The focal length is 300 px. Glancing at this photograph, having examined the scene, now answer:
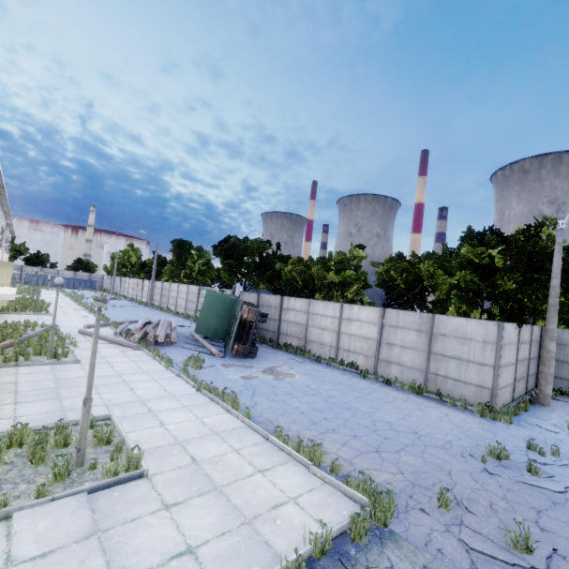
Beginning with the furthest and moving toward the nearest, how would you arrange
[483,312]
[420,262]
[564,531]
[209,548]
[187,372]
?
[420,262], [483,312], [187,372], [564,531], [209,548]

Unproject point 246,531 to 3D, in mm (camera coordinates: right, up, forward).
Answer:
(-615, -3971, 4731)

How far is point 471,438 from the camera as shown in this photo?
30.9 ft

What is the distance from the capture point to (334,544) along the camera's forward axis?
4683 millimetres

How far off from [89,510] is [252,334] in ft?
38.6

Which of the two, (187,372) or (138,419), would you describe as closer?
(138,419)

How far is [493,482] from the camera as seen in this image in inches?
276

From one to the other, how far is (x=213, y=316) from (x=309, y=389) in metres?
11.1

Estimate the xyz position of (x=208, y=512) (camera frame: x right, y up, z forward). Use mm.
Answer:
(-1297, -3903, 5057)

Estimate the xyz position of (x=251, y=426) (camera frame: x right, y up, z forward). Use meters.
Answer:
(-0.92, -3.99, 8.35)

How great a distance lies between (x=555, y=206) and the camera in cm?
7010

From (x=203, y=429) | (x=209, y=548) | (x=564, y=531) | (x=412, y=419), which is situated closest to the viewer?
(x=209, y=548)

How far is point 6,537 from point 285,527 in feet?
13.2

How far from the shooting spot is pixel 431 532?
16.9 feet

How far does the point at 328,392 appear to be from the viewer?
12492 millimetres

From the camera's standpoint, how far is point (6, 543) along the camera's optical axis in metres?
4.07

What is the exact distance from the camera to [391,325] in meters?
16.3

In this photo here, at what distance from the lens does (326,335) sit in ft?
63.3

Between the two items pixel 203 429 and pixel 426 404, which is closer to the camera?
pixel 203 429

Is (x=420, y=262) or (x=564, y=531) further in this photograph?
(x=420, y=262)

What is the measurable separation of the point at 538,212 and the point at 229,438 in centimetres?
9163

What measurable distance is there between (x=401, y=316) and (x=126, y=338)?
641 inches

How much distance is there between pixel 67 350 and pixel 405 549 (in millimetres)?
15810
